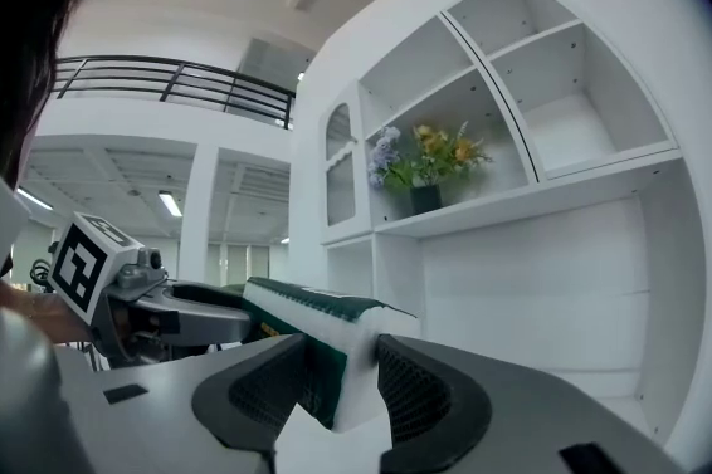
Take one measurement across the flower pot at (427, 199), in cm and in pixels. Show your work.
Actual size ≈ 9.1 cm
Opposite edges: (411, 202), (441, 196)
Apparent size = √((441 − 411)² + (202 − 196)²) = 31 px
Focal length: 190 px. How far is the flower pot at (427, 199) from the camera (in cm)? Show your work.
Depth = focal length × actual size / apparent size = 190 × 9.1 / 31 = 55.8 cm
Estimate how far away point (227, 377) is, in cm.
5.3
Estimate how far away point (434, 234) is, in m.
0.610
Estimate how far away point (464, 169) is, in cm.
45.8
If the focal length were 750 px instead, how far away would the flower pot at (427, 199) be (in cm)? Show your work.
Depth = focal length × actual size / apparent size = 750 × 9.1 / 31 = 220.2 cm
